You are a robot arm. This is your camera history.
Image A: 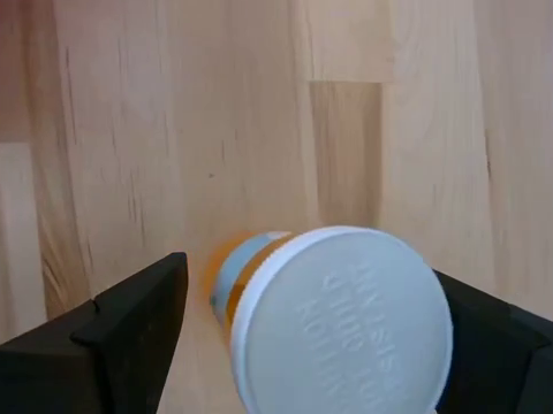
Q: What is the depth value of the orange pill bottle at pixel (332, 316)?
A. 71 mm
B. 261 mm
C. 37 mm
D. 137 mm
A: A. 71 mm
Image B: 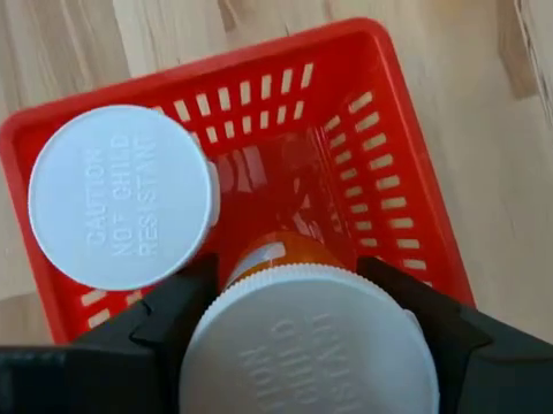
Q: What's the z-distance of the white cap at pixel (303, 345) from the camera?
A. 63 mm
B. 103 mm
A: A. 63 mm
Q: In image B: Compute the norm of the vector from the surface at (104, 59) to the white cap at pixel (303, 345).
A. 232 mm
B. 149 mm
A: B. 149 mm
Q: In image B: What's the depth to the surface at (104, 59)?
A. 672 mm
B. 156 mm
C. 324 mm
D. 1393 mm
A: B. 156 mm
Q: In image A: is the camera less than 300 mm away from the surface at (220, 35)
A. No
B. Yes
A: B. Yes
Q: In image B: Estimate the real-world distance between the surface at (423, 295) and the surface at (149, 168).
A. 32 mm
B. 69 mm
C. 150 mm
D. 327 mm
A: B. 69 mm
